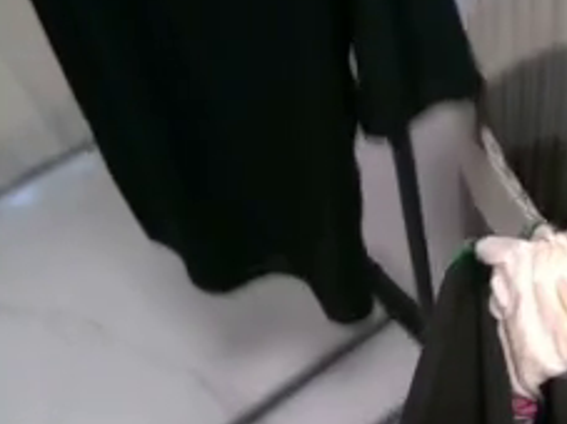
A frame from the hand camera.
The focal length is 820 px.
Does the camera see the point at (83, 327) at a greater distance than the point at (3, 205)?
nope
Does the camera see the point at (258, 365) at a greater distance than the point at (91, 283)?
nope
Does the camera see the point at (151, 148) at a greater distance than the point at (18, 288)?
nope
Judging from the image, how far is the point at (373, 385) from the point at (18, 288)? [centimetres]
~64 centimeters
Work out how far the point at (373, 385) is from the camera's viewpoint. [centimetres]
~116 centimeters
